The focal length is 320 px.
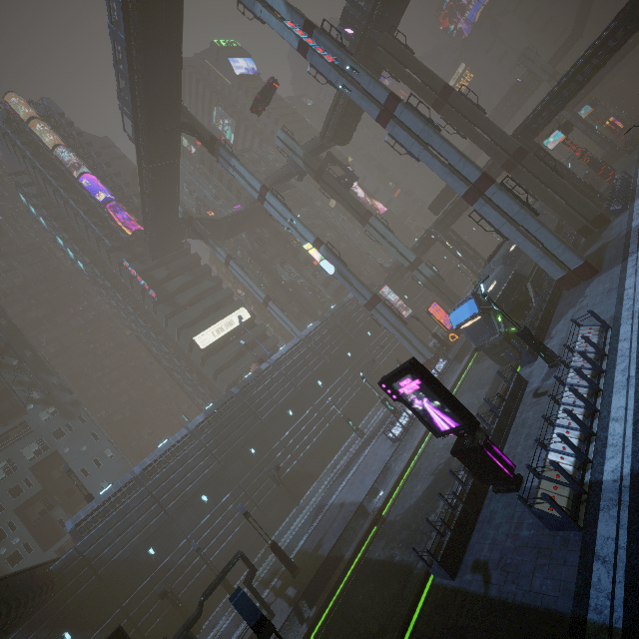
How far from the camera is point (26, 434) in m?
40.0

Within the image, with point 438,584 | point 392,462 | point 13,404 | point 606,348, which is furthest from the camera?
point 13,404

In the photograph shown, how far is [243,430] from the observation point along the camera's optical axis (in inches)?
1379

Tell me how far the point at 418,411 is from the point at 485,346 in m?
11.5

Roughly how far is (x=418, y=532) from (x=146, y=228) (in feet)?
168

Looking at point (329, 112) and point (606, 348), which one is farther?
point (329, 112)

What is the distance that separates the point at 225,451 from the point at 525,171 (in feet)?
132

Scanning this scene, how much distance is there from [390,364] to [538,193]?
27432 millimetres

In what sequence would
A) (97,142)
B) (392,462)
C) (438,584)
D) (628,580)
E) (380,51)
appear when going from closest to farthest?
(628,580) → (438,584) → (392,462) → (380,51) → (97,142)

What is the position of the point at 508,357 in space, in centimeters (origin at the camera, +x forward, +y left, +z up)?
(2172, -1286, -261)

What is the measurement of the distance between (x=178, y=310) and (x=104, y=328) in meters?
32.1

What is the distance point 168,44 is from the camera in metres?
31.2

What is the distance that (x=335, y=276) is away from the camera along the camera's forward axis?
36562 millimetres

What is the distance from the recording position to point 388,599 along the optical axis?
46.3 feet

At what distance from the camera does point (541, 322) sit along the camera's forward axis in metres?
20.6

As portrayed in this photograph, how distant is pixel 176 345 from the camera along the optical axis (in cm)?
5462

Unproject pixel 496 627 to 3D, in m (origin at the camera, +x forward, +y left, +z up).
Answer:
(8.53, -4.73, -8.22)

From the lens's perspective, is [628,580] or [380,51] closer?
[628,580]

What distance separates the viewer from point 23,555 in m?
34.2

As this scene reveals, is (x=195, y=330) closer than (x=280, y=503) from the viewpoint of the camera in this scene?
No

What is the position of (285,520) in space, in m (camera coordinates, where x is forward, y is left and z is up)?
(32.38, 3.49, -20.39)

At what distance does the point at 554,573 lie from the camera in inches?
334

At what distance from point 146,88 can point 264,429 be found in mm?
38063
